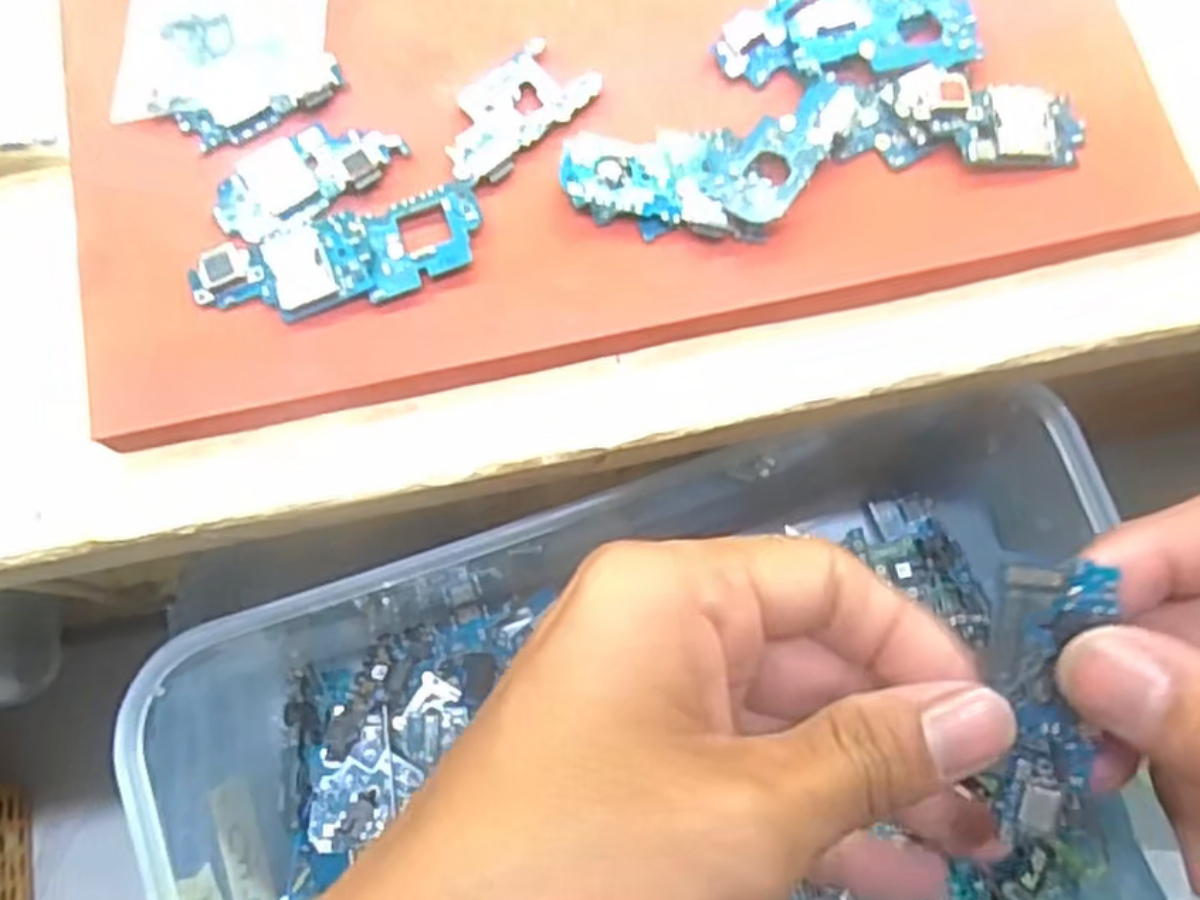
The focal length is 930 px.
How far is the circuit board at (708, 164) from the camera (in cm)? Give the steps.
Edges: (560, 183), (854, 120)
Actual span: about 6.6 cm
Span in pixels = sqrt((854 - 560)^2 + (183 - 120)^2) = 301 px
Depth = focal length * actual span / span in pixels = 930 * 6.6 / 301 = 20.4 cm
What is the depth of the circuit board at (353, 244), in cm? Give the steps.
Edges: (192, 295), (481, 225)
Actual span: about 6.5 cm
Span in pixels = sqrt((481 - 192)^2 + (295 - 225)^2) = 297 px
Depth = focal length * actual span / span in pixels = 930 * 6.5 / 297 = 20.4 cm
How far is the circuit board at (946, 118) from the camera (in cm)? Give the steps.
Edges: (842, 135), (1084, 135)
Actual span: about 5.4 cm
Span in pixels = 1084 - 842 = 242 px
Depth = focal length * actual span / span in pixels = 930 * 5.4 / 242 = 20.8 cm
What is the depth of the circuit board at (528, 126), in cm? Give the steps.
Edges: (463, 182), (593, 71)
Actual span: about 3.9 cm
Span in pixels = sqrt((593 - 463)^2 + (182 - 71)^2) = 171 px
Depth = focal length * actual span / span in pixels = 930 * 3.9 / 171 = 21.2 cm
